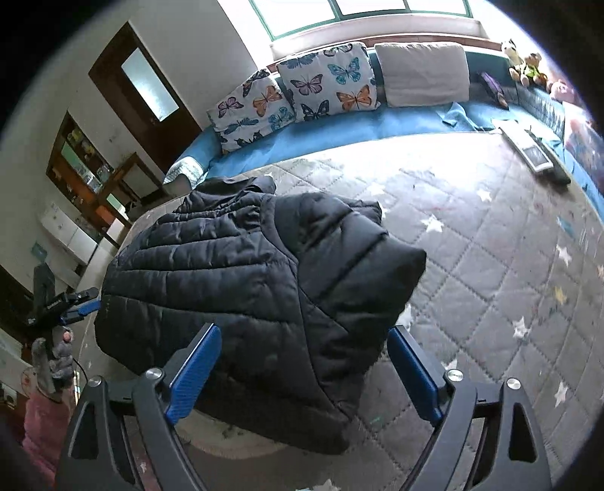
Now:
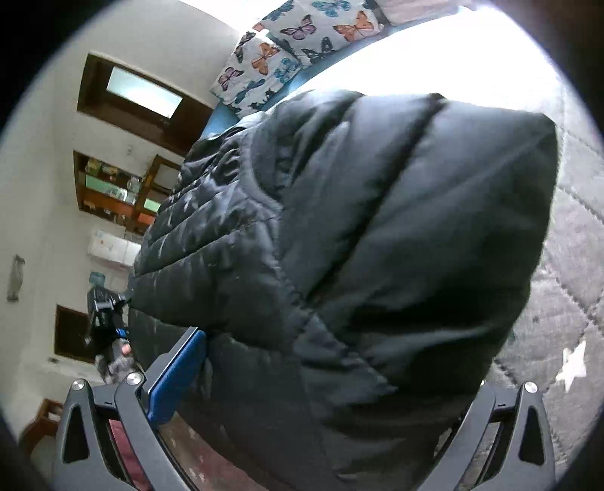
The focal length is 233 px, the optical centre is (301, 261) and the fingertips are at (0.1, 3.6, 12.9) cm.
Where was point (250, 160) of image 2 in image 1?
[274, 223]
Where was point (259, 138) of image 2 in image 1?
[286, 214]
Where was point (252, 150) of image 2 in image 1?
[277, 217]
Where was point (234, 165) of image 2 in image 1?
[254, 218]
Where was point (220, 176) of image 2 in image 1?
[241, 221]
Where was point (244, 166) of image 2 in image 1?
[270, 226]
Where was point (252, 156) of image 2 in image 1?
[278, 222]
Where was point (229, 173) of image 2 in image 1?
[250, 222]
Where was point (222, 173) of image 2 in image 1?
[243, 220]
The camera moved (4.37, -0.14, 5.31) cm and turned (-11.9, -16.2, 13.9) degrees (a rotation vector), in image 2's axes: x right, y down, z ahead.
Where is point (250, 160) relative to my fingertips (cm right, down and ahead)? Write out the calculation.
Match in image 1: (274, 223)
Lens distortion: small
With the camera's turn undone = (274, 223) rotated by (11.9, 16.2, -13.9) degrees = (325, 171)
Disparity in x = 325 - 250 = 75 px
Pixels from centre = 325 - 301 = 24 px
Depth = (focal length * move right - pixels from centre * move ahead) / disparity = (233 * 4.37 - 24 * 5.31) / 75 = (1018.21 - 127.44) / 75 = 890.77 / 75 = 11.9 cm
Right of the camera ≈ -2.9 cm
Down from the camera ≈ -5.6 cm
Offset = (right, down, depth) - fingertips = (-2.9, -5.6, 11.9) - (0.1, 3.6, 12.9) = (-3.0, -9.2, -1.0) cm
Between the fingers? no
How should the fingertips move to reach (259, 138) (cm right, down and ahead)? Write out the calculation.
Match in image 1: (286, 214)
Lens distortion: noticeable, but triangulation still works here
With the camera's turn undone = (286, 214) rotated by (11.9, 16.2, -13.9) degrees = (335, 157)
Disparity in x = 335 - 259 = 76 px
Pixels from centre = 335 - 301 = 34 px
Depth = (focal length * move right - pixels from centre * move ahead) / disparity = (233 * 4.37 - 34 * 5.31) / 76 = (1018.21 - 180.54) / 76 = 837.67 / 76 = 11.0 cm
Right of the camera ≈ -2.2 cm
Down from the camera ≈ -6.5 cm
Offset = (right, down, depth) - fingertips = (-2.2, -6.5, 11.0) - (0.1, 3.6, 12.9) = (-2.3, -10.1, -1.9) cm
Between the fingers? no
